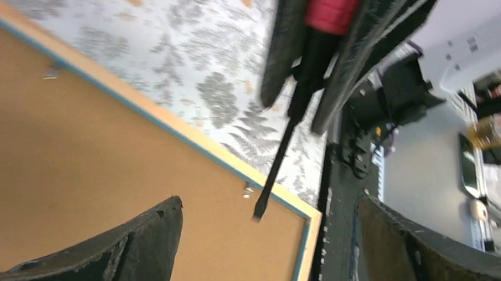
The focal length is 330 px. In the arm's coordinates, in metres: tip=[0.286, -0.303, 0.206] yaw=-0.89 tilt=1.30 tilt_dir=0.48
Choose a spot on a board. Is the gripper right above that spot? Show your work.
Board: pixel (88, 145)
Going straight down, the gripper lands at: (147, 246)
Offset right in the image ≈ -0.063 m
Offset up in the image ≈ 0.081 m
Image right, in the arm's axes = (cos(yaw), sin(yaw)) = (cos(-0.89), sin(-0.89)) = (0.629, -0.777)
Image up, in the arm's axes = (-sin(yaw), cos(yaw)) = (0.777, 0.629)
Move = offset right × image right + offset up × image up = -0.063 × (0.629, -0.777) + 0.081 × (0.777, 0.629) = (0.023, 0.100) m
Goal = tip + move = (0.286, -0.303) + (0.023, 0.100) = (0.309, -0.203) m
Distance to move = √(0.023² + 0.100²) = 0.103 m
Lined up (within 0.02 m)? 0.103 ≥ 0.02, so no
